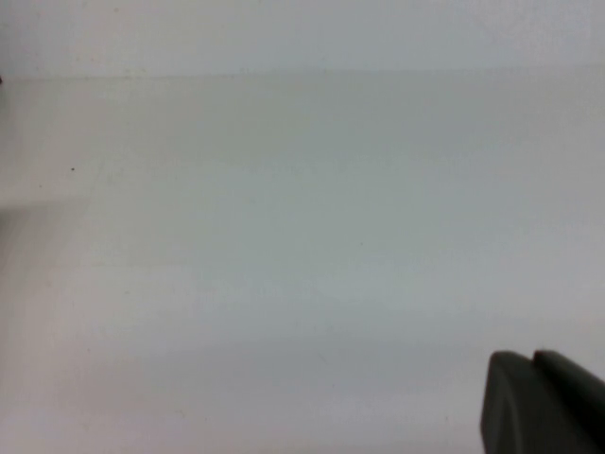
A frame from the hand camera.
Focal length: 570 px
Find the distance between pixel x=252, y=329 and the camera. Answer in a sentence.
The camera is 30.8 cm from pixel x=252, y=329.
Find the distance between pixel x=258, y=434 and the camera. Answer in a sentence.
The camera is 26.2 cm from pixel x=258, y=434.
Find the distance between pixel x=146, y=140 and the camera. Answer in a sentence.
The camera is 45.7 cm from pixel x=146, y=140.
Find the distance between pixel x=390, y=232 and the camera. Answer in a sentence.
The camera is 36.9 cm from pixel x=390, y=232.
